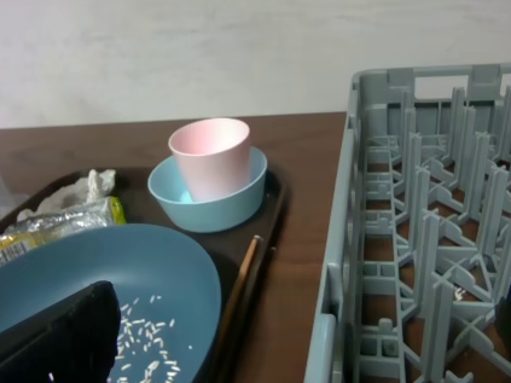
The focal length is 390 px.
Taking depth into account, the light blue bowl at 214,215 and the pink cup at 203,162 are 0.05 meters apart.
Side to side, the width of the pink cup at 203,162 is about 0.07 meters.
The image puts the light blue bowl at 214,215 at a depth of 0.36 meters.
